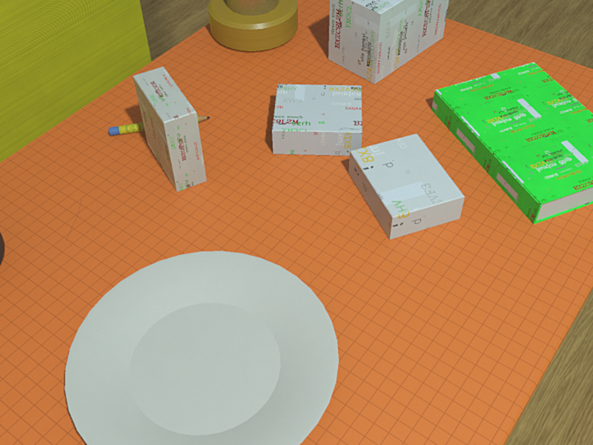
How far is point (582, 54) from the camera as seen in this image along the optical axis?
7.050 ft

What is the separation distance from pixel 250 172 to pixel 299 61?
182 mm

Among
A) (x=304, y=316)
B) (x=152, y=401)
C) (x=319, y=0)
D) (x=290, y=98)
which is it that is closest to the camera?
(x=152, y=401)

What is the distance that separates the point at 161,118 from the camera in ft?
1.87

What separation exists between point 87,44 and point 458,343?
0.85m

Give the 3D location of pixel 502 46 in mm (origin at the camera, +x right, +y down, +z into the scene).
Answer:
(230, -196, 776)

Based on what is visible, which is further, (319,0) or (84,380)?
(319,0)

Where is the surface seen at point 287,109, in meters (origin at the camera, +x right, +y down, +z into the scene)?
(-0.008, -0.107, 0.657)

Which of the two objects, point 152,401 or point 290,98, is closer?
point 152,401

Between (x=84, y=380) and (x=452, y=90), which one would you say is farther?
(x=452, y=90)

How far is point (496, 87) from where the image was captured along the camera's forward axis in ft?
2.25

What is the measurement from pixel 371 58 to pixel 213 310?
1.075 ft

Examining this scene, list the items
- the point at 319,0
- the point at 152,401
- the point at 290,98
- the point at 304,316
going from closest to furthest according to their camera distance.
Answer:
the point at 152,401 < the point at 304,316 < the point at 290,98 < the point at 319,0

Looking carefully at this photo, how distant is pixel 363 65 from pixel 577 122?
0.22m

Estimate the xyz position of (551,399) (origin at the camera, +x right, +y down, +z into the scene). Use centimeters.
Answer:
(50.0, 34.6, 136.0)

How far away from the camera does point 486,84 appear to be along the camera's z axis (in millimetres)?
687

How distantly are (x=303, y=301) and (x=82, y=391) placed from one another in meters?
0.17

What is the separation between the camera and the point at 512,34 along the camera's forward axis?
222.9 centimetres

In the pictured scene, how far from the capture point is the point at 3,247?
0.57 metres

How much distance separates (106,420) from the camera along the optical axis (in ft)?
1.52

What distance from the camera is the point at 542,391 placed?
1.37 meters

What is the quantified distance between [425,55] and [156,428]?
0.50 meters

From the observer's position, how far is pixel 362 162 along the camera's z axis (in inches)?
23.91
